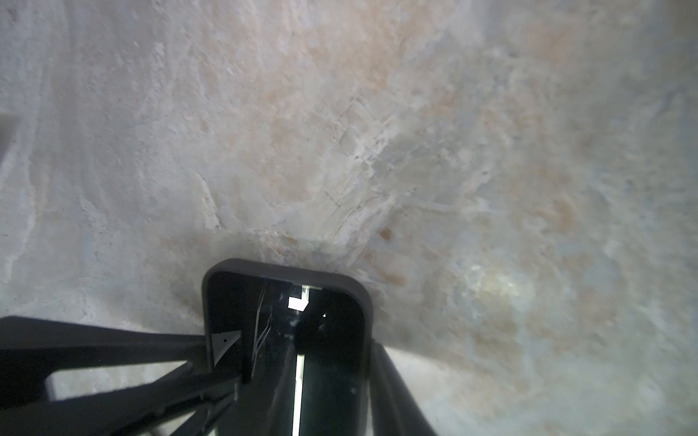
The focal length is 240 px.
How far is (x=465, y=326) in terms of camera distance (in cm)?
9.3

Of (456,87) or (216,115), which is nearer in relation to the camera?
(456,87)

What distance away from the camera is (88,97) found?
0.394 feet

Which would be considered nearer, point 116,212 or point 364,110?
point 364,110

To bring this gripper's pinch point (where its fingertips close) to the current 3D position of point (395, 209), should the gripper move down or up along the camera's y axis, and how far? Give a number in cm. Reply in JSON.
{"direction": "up", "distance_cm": 5.4}

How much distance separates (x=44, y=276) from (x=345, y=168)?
0.670ft

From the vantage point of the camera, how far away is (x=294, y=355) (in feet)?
0.35

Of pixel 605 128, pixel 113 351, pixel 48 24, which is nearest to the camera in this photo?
pixel 605 128

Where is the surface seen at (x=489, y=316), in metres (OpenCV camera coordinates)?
(0.059, 0.034, 0.090)

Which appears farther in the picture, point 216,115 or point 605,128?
point 216,115

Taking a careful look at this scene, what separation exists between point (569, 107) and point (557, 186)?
0.88 inches

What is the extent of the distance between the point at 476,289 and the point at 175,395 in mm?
113

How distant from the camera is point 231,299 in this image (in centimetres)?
10.7

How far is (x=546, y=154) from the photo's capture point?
7.7cm

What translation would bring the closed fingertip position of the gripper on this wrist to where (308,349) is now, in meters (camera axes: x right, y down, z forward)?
(-0.008, 0.001, 0.009)

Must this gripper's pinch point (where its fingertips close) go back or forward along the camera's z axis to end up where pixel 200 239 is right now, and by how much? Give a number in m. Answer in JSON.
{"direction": "forward", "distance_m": 0.023}

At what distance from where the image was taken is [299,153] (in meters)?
0.10

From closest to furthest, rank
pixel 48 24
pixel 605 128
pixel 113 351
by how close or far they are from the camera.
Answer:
pixel 605 128 < pixel 113 351 < pixel 48 24

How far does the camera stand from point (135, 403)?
0.257ft

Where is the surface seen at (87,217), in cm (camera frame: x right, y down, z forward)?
(-13.4, -0.1, 13.5)

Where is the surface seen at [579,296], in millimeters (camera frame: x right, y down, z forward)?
(83, 24, 82)

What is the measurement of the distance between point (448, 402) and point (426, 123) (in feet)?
0.34

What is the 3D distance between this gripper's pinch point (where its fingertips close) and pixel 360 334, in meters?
0.01

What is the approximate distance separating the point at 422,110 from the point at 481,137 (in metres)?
0.02

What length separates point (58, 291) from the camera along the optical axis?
0.15 m

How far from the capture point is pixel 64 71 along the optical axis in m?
0.12

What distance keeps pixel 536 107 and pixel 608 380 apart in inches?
3.55
